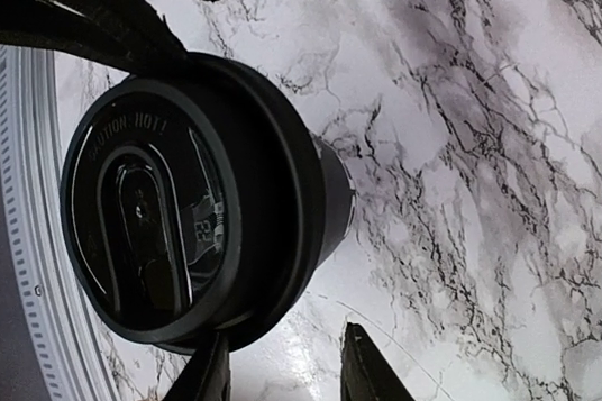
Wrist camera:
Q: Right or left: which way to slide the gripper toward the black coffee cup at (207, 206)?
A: Left.
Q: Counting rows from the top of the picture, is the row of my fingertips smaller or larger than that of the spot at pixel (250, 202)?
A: Larger.
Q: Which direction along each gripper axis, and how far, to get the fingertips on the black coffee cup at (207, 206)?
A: Left: 1.8 cm / up: 3.9 cm / forward: 0.9 cm.
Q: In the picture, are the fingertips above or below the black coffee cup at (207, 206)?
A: Below.
